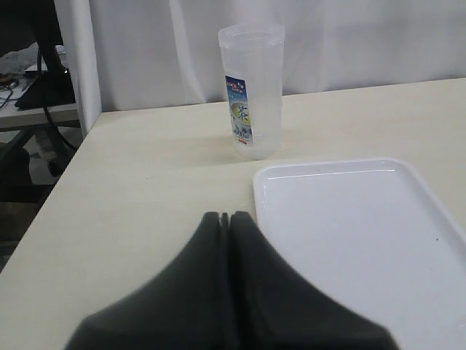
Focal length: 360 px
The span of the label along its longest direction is 3.7in.
